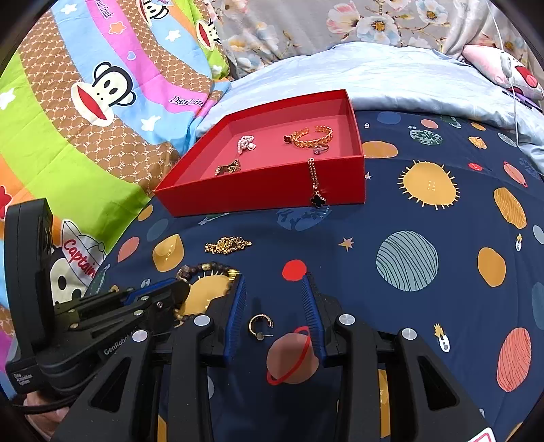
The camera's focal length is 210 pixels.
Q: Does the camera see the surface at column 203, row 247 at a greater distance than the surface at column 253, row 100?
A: no
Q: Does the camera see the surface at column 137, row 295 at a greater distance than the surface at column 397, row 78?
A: no
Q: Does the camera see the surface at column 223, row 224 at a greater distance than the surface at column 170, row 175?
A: no
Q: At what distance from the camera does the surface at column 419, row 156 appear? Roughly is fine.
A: 194 millimeters
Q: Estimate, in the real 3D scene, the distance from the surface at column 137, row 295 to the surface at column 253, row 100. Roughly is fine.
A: 466 millimeters
